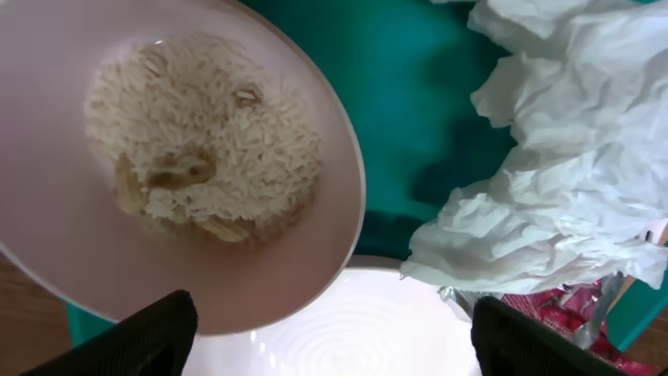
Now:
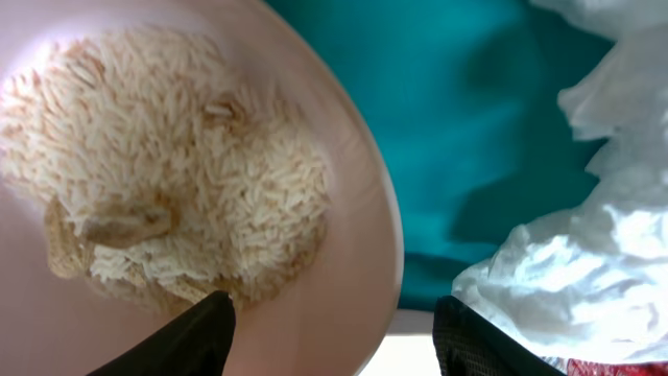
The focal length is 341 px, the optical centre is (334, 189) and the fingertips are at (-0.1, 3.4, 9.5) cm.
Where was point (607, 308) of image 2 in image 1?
[512, 246]
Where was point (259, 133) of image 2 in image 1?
[273, 113]
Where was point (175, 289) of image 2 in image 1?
[207, 225]
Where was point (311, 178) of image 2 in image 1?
[310, 148]
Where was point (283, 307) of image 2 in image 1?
[284, 248]
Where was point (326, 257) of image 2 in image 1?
[317, 210]
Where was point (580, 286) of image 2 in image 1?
[497, 231]
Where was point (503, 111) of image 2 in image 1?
[447, 105]
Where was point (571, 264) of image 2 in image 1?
[489, 214]
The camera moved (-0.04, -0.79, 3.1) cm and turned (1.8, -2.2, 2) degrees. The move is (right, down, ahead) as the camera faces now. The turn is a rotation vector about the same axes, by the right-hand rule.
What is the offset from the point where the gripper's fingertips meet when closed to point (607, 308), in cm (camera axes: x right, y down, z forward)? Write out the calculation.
Same point in image 1: (512, 246)
Lens distortion: small
With the camera's turn undone = (512, 246) rotated by (-1.8, 2.2, -2) degrees = (532, 252)
Disparity in x = 532 − 607 = -75 px
Pixels from centre = 532 − 334 = 198 px
Depth = (focal length × move right − pixels from centre × move ahead) ÷ disparity = (341 × (-0.04) − 198 × 3.1) ÷ (-75) = (-13.64 − 613.8) ÷ (-75) = -627.44 ÷ (-75) = 8.4 cm
Right of the camera = (x − centre x) × depth ÷ focal length = (607 − 334) × 8.4 ÷ 341 = 6.7 cm
Down from the camera = (y − centre y) × depth ÷ focal length = (308 − 189) × 8.4 ÷ 341 = 2.9 cm
From the fingertips = (right, down, depth) − fingertips = (6.7, 2.9, 8.4) − (-0.1, 3.4, 9.5) = (6.8, -0.5, -1.1) cm
Would the fingertips close on that exact spot? no
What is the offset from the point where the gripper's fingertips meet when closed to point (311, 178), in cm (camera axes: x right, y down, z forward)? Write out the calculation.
Same point in image 1: (310, 148)
Lens distortion: small
With the camera's turn undone = (310, 148) rotated by (-1.8, 2.2, -2) degrees = (322, 160)
Disparity in y = 160 − 178 = -18 px
Pixels from centre = 160 − 189 = -29 px
Depth = (focal length × move down − pixels from centre × move ahead) ÷ disparity = (341 × (-0.79) − (-29) × 3.1) ÷ (-18) = (-269.39 − (-89.9)) ÷ (-18) = -179.49 ÷ (-18) = 10.0 cm
Right of the camera = (x − centre x) × depth ÷ focal length = (311 − 334) × 10.0 ÷ 341 = -0.7 cm
Down from the camera = (y − centre y) × depth ÷ focal length = (178 − 189) × 10.0 ÷ 341 = -0.3 cm
From the fingertips = (right, down, depth) − fingertips = (-0.7, -0.3, 10.0) − (-0.1, 3.4, 9.5) = (-0.6, -3.7, 0.5) cm
Would the fingertips close on that exact spot? no
